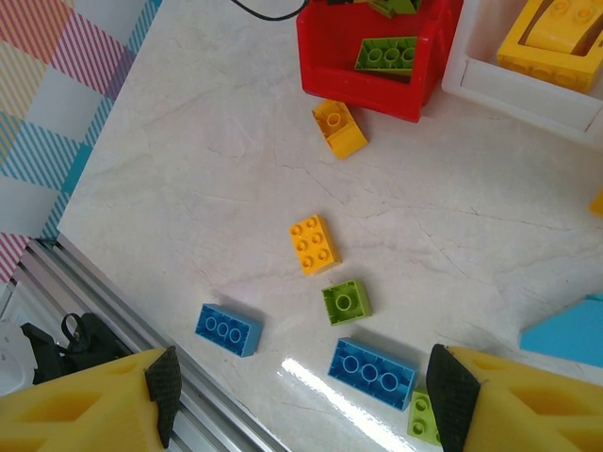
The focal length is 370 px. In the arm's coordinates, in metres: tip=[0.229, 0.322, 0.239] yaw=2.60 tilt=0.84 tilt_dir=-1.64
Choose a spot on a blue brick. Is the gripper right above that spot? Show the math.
Blue brick: at (378, 374)
Spot straight below the gripper: (433, 339)
Offset right in the image ~ -0.041 m
Offset up in the image ~ -0.026 m
Image right, in the arm's axes = (cos(yaw), sin(yaw)) = (cos(2.60), sin(2.60)) = (-0.857, 0.516)
Image up, in the arm's axes = (-sin(yaw), cos(yaw)) = (-0.516, -0.857)
Move = offset right * image right + offset up * image up = -0.041 * (-0.857, 0.516) + (-0.026) * (-0.516, -0.857) = (0.049, 0.001) m
New position = tip + move = (0.229, 0.322) + (0.049, 0.001) = (0.278, 0.323) m
Distance to move = sqrt(0.049**2 + 0.001**2) = 0.049 m
Lined up (within 0.02 m)? 0.049 >= 0.02, so no
